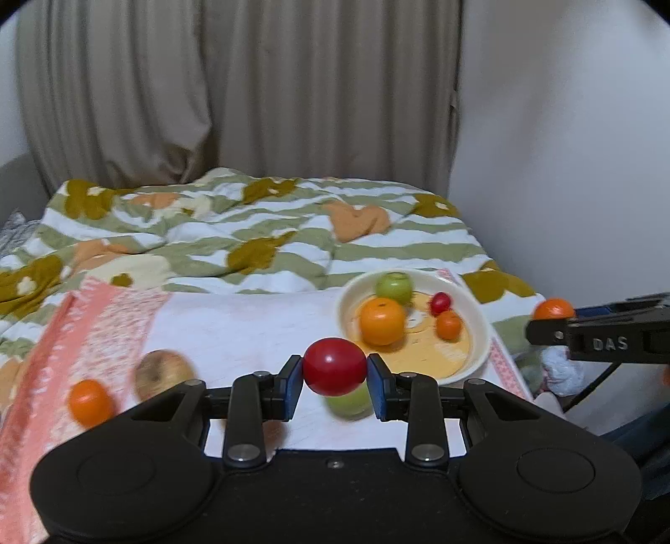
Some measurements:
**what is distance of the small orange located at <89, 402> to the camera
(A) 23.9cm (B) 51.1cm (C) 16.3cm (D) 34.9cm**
(A) 23.9cm

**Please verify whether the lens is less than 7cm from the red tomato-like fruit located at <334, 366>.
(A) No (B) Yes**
(A) No

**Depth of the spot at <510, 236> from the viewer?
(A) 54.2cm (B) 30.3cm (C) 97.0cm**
(C) 97.0cm

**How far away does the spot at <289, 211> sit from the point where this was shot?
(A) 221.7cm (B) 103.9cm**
(B) 103.9cm

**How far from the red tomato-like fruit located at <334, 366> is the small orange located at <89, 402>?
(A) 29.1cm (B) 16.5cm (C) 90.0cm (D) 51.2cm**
(A) 29.1cm

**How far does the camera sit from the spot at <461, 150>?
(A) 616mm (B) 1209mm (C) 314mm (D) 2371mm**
(B) 1209mm

